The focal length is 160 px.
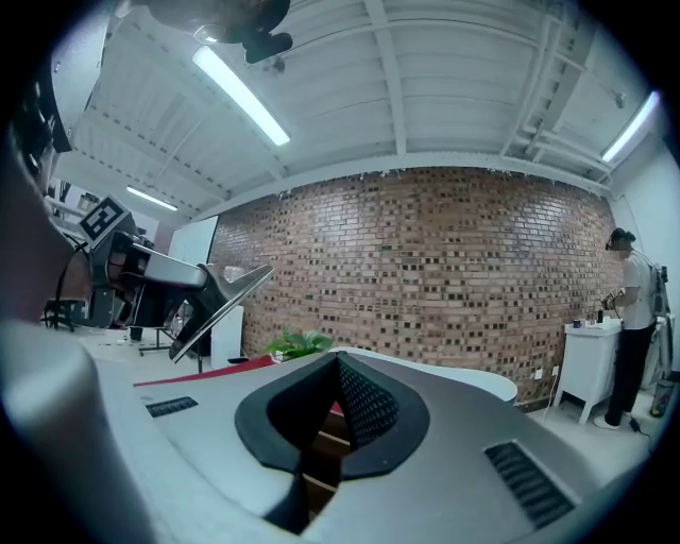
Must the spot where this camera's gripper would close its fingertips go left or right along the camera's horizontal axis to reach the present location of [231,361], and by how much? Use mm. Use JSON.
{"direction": "left", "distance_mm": 1271}

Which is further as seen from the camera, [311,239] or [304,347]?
[311,239]

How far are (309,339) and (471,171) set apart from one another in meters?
2.346

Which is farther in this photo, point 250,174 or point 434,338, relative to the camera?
point 250,174

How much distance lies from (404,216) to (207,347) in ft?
10.511

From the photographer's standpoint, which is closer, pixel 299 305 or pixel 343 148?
pixel 299 305

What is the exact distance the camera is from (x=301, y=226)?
1.993 meters

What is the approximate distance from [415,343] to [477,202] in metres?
1.586

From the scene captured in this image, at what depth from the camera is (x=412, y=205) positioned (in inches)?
60.75

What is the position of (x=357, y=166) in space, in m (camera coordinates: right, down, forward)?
(0.284, -1.395, 1.909)

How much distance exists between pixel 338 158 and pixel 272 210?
4.262ft

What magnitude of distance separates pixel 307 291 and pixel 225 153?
2636 mm

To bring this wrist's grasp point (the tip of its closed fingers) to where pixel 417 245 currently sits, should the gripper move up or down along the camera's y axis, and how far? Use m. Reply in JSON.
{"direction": "up", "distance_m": 0.294}

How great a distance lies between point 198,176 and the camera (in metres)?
2.344

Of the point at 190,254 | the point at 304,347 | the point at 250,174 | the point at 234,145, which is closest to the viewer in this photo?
the point at 304,347

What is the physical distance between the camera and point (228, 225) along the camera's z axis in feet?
8.724

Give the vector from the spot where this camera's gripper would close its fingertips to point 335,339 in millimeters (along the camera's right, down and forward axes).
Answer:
(-3, 639, 1438)

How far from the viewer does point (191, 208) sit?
11.525 feet

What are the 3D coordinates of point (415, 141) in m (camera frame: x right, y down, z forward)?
(1.078, -1.747, 1.694)

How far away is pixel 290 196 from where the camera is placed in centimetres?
220.4

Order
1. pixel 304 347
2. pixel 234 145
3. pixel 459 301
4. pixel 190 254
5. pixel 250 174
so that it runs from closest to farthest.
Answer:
1. pixel 304 347
2. pixel 459 301
3. pixel 190 254
4. pixel 234 145
5. pixel 250 174

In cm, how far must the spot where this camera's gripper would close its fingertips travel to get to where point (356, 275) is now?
150.7

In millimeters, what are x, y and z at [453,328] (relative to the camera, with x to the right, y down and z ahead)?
(1032, 512, 1190)

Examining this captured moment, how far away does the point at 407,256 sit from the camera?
145.9 centimetres

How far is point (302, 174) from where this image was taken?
2.224 meters

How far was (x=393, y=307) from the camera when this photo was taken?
4.620 feet

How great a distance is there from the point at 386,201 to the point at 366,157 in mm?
1055
